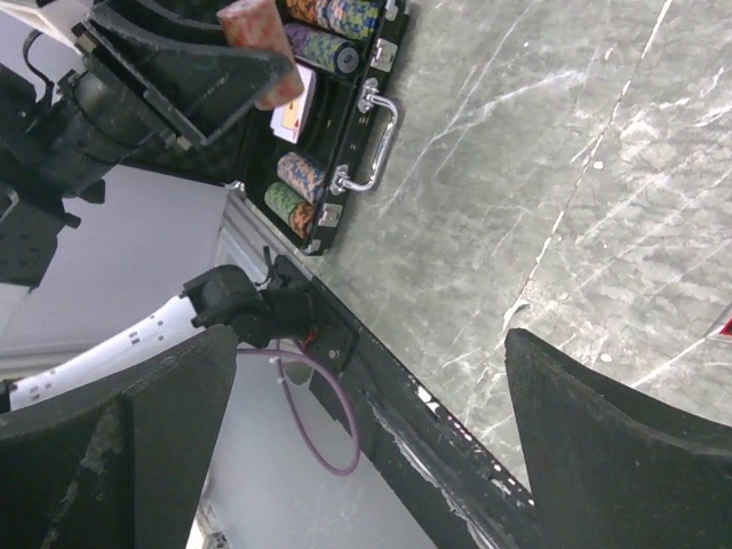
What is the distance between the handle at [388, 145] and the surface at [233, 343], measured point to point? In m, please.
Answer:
0.425 m or so.
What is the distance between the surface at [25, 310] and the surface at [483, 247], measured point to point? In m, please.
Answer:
0.681 m or so.
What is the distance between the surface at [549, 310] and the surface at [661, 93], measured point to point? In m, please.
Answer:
0.174 m or so.
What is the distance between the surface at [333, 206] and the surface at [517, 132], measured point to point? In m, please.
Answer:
0.233 m or so.
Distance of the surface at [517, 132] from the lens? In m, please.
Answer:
About 0.415 m.
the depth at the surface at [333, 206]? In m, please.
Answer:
It's roughly 0.573 m from the lens.
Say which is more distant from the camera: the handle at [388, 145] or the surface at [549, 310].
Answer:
The handle at [388, 145] is more distant.
